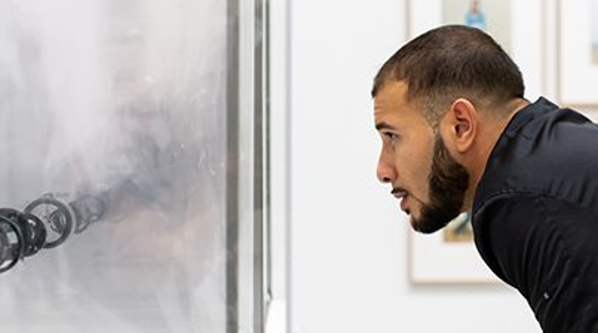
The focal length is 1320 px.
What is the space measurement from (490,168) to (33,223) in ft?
2.06

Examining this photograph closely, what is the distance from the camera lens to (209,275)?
1.43 meters

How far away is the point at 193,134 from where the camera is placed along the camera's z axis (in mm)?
1418

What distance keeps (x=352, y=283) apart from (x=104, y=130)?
3.52 m

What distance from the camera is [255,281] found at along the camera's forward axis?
6.65 ft

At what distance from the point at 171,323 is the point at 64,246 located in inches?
5.6

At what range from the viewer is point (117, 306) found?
1473 millimetres

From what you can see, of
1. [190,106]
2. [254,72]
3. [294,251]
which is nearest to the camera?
[190,106]

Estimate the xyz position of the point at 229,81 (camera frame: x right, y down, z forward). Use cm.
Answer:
(-7, -9, 138)

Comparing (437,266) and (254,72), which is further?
(437,266)

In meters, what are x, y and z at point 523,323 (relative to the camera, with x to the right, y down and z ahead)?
(0.83, 0.58, 4.89)

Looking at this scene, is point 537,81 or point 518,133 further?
point 537,81

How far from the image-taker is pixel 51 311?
145 cm

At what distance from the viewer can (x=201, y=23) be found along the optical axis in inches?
55.4

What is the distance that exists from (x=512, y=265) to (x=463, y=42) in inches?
13.0

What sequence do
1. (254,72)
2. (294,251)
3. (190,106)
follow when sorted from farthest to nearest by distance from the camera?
(294,251)
(254,72)
(190,106)

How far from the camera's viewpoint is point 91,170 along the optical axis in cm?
145

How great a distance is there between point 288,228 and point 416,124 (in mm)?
260

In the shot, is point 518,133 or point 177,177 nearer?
point 177,177

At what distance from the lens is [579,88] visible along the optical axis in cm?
485

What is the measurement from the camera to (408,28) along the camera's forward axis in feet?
15.9

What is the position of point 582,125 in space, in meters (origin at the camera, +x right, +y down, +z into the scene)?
(0.40, -0.06, 1.84)

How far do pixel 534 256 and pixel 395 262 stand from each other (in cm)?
324
